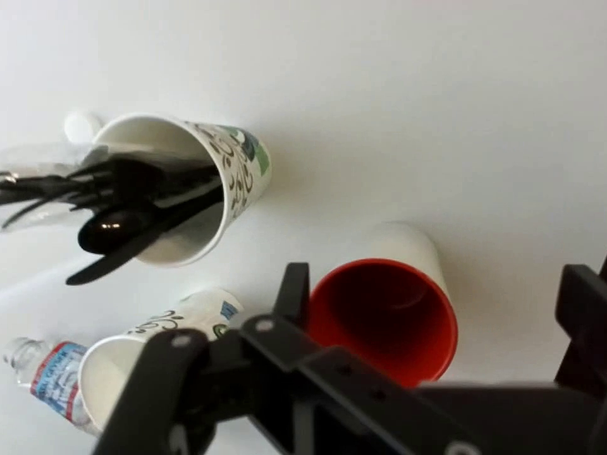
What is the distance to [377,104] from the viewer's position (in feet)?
1.076

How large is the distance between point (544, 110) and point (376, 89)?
0.376 feet

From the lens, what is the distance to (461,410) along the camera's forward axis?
8.6 centimetres

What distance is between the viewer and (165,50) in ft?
1.182

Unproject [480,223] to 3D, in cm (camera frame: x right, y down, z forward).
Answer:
(13.0, -0.3, 32.9)

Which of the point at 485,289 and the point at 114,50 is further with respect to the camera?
the point at 114,50

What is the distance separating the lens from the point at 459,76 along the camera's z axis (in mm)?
308

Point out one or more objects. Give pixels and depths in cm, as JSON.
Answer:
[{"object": "mug", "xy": [381, 323], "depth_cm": 33.9}]

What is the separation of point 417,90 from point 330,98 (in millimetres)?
62

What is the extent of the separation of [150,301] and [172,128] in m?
0.195

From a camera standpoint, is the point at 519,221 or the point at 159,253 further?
the point at 519,221

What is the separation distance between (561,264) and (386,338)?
0.139m

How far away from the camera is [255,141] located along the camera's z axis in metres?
0.342

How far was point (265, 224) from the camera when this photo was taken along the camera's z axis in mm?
373

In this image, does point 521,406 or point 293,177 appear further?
point 293,177

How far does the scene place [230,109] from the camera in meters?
0.358

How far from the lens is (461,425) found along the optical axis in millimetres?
79

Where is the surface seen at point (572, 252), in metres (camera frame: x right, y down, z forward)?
(0.192, 0.018, 0.317)
